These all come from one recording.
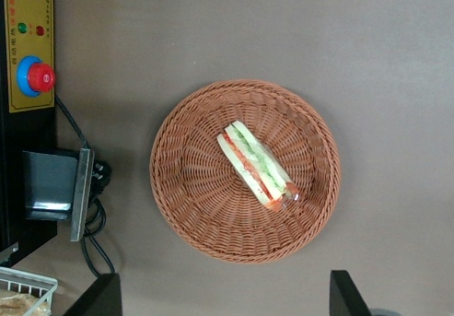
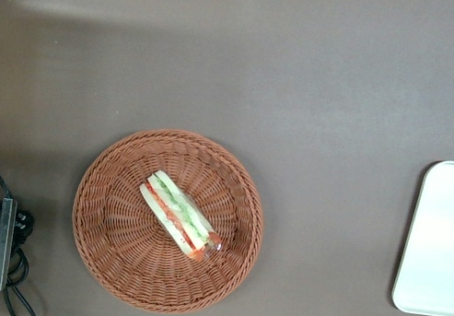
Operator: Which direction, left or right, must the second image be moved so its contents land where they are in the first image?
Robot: right
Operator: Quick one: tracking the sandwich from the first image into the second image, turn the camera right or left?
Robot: left
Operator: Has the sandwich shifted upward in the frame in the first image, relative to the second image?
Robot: yes
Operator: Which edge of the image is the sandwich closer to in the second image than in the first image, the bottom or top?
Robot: bottom
